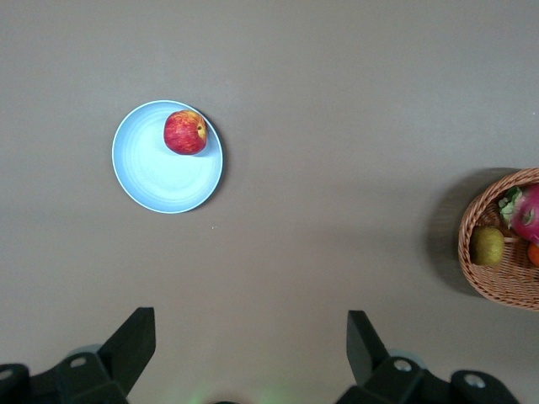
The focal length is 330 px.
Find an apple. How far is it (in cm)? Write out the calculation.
Pixel: (184, 134)
Edge pixels: (184, 110), (184, 154)
Size in the image = 154 - 110 = 44 px
True size ~ 7.0 cm
Distance from the camera = focal length * true size / size in the image = 330 * 7.0 / 44 = 52.5 cm
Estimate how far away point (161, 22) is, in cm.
55.8
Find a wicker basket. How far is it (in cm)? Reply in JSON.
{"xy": [509, 284], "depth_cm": 59.5}
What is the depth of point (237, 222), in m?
0.620
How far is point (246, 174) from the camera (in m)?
0.602
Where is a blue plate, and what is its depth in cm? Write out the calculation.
Pixel: (167, 181)
Edge pixels: (167, 100), (167, 213)
Size in the image = 213 - 100 = 113 px
True size ~ 20.0 cm
Distance from the camera = focal length * true size / size in the image = 330 * 20.0 / 113 = 58.4 cm
